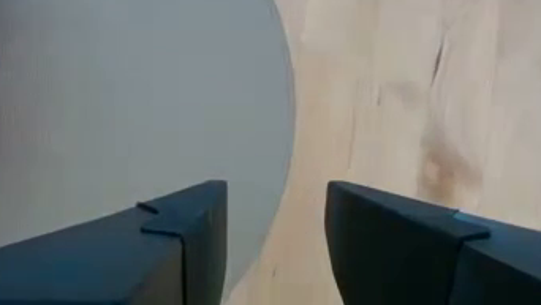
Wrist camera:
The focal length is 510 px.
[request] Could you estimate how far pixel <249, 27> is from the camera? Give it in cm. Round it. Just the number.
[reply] 34
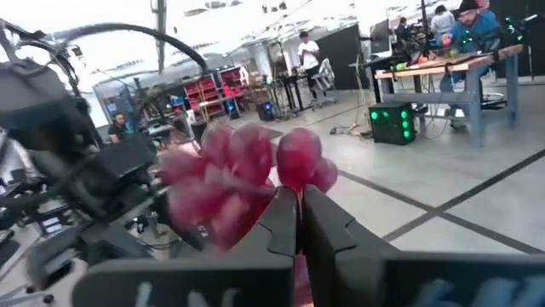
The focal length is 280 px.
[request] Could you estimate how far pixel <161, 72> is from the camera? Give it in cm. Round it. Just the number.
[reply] 480
